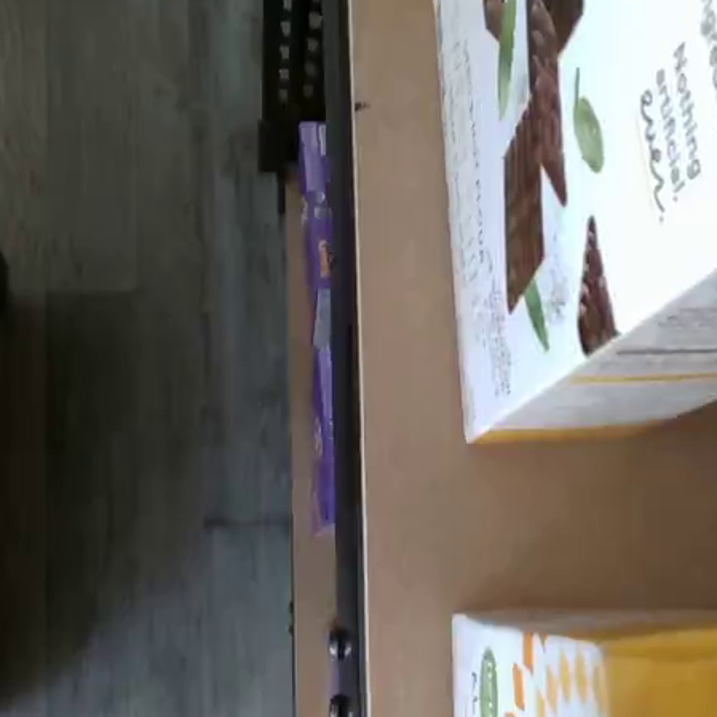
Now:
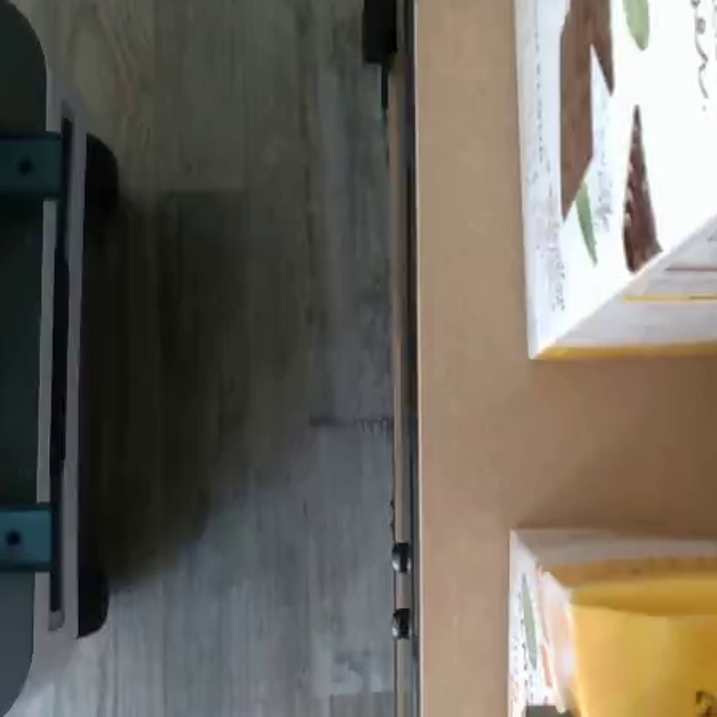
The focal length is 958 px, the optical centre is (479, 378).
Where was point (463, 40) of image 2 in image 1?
[398, 155]
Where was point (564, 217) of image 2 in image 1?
[510, 310]
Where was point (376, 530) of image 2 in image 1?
[271, 635]
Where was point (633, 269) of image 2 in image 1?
[587, 352]
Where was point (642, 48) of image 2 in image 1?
[596, 170]
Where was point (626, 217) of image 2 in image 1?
[581, 308]
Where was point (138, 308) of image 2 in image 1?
[22, 412]
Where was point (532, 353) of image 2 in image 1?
[469, 438]
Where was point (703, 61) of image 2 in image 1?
[659, 183]
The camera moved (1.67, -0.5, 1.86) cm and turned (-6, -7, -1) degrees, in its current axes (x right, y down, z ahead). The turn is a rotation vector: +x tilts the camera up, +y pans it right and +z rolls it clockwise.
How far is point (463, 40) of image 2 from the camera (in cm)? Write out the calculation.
In image 1: (398, 155)
Lens distortion: small
Corrected for the turn = (398, 155) rotated by (6, 7, 1) degrees = (520, 46)
Shift in x = 520 − 463 = 57 px
Pixels from centre = 520 − 479 = 41 px
Depth = (focal length × move right − pixels from centre × move ahead) ÷ shift = (958 × 1.67 − 41 × 1.86) ÷ 57 = (1599.86 − 76.26) ÷ 57 = 1523.6 ÷ 57 = 26.7 cm
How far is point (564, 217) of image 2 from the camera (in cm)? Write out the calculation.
In image 1: (510, 310)
Lens distortion: small
Corrected for the turn = (510, 310) rotated by (6, 7, 1) degrees = (632, 208)
Shift in x = 632 − 564 = 68 px
Pixels from centre = 632 − 479 = 153 px
Depth = (focal length × move right − pixels from centre × move ahead) ÷ shift = (958 × 1.67 − 153 × 1.86) ÷ 68 = (1599.86 − 284.58) ÷ 68 = 1315.28 ÷ 68 = 19.3 cm
